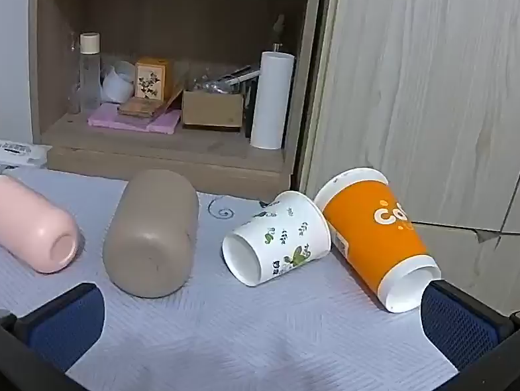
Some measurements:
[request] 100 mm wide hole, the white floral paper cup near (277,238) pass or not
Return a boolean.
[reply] True
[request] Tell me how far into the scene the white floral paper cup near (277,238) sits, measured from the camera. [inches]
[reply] 16.4
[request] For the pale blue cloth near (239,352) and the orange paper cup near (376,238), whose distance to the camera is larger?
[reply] orange paper cup
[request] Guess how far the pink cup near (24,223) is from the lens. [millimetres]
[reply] 384
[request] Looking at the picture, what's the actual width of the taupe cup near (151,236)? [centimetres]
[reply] 7.2
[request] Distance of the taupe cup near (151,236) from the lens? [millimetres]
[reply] 369
